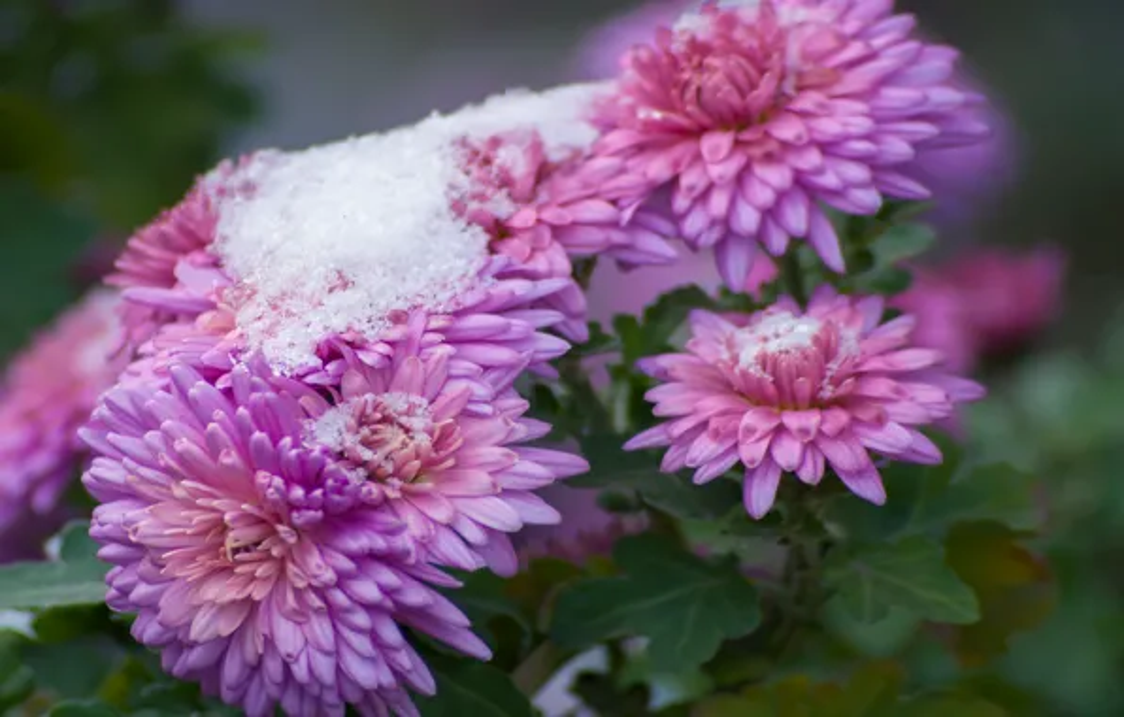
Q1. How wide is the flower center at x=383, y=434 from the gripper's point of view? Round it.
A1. around 2 centimeters

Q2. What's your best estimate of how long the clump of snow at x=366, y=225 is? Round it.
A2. around 7 centimeters

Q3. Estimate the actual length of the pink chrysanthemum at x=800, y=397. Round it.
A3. around 5 centimeters

